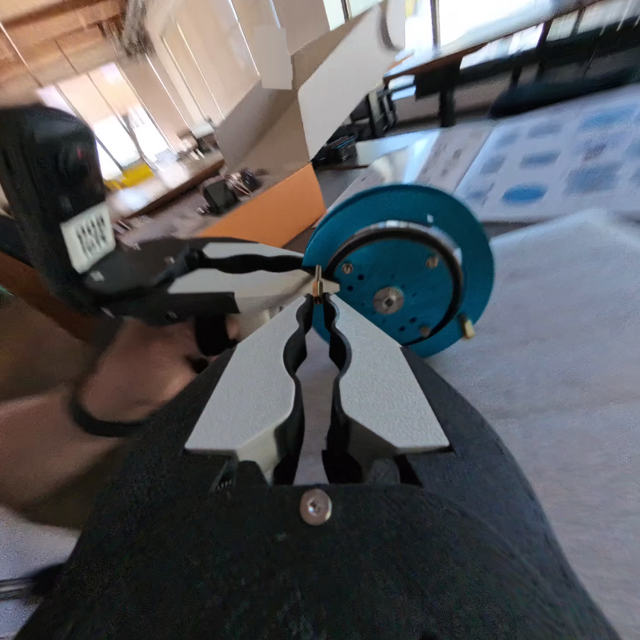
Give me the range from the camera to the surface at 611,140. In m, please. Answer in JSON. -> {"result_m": 0.301}
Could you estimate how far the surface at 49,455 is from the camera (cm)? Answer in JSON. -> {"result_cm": 23.5}
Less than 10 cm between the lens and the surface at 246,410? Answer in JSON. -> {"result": true}
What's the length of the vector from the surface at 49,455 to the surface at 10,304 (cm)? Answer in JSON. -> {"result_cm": 531.7}
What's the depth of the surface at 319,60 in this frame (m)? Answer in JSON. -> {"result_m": 0.607}
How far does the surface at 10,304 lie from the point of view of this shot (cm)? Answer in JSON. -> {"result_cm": 369.8}
